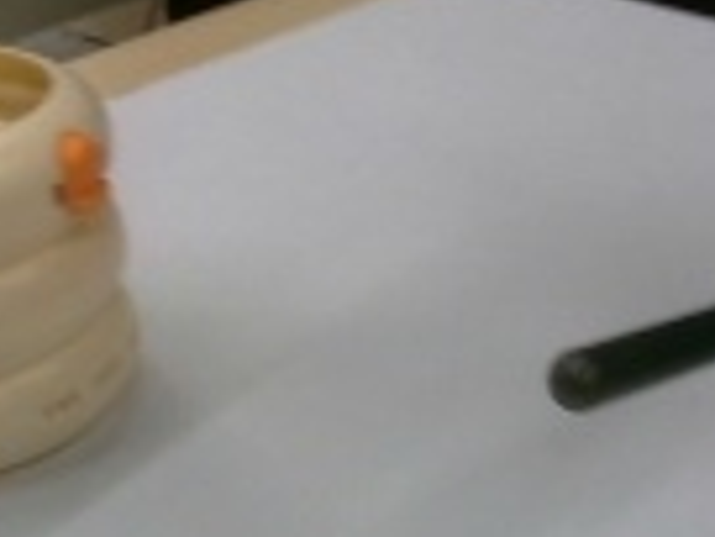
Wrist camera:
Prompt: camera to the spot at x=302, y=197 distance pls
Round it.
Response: approximately 19 in

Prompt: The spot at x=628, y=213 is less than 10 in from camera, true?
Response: no

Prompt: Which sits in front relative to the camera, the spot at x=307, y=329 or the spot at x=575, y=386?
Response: the spot at x=575, y=386

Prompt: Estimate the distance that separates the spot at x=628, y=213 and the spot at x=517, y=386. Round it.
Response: approximately 5 in

